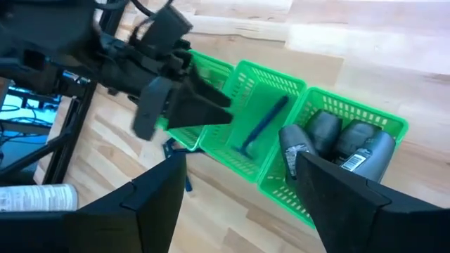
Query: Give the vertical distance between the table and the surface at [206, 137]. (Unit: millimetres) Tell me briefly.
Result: It's 54 mm up.
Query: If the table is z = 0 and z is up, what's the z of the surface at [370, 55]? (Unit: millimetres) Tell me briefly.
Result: Its height is 0 mm.
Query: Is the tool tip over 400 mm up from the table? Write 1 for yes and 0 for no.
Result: 0.
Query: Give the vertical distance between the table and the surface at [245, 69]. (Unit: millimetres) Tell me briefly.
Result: Its height is 44 mm.
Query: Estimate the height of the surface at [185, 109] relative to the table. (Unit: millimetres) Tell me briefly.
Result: Its height is 156 mm.
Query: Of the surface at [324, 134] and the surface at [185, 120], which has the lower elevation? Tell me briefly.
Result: It's the surface at [324, 134].
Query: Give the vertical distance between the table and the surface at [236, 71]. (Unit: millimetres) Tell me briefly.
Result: Its height is 56 mm.
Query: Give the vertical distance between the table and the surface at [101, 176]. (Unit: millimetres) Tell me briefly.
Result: Its height is 0 mm.
